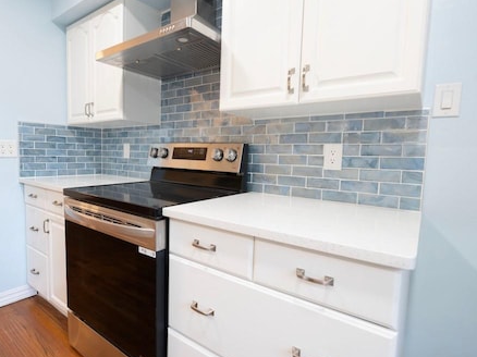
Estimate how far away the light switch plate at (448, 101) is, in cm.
104.1
